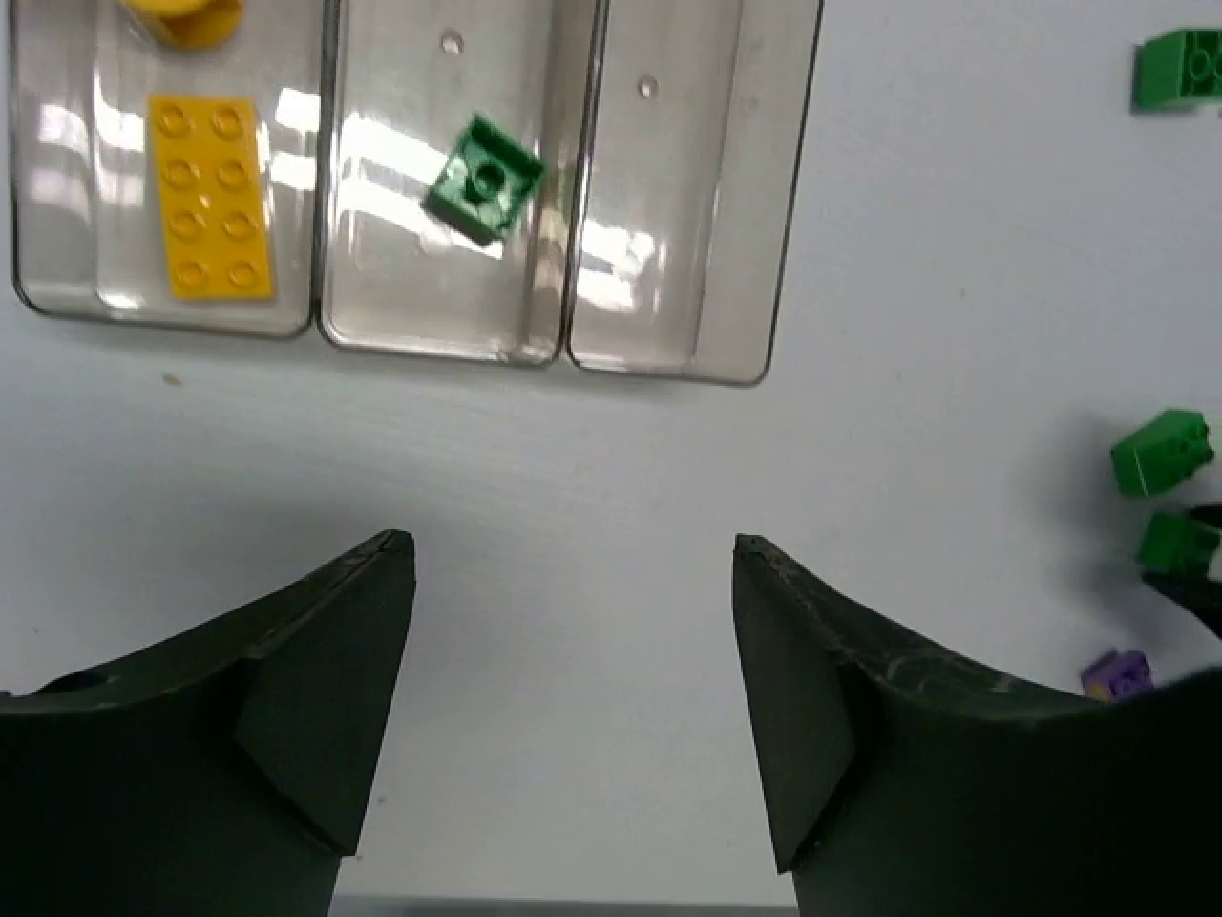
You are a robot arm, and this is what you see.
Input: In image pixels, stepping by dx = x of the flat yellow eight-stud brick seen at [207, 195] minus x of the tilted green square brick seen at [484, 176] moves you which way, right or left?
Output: left
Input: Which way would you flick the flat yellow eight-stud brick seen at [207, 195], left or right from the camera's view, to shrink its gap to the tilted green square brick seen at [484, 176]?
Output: right
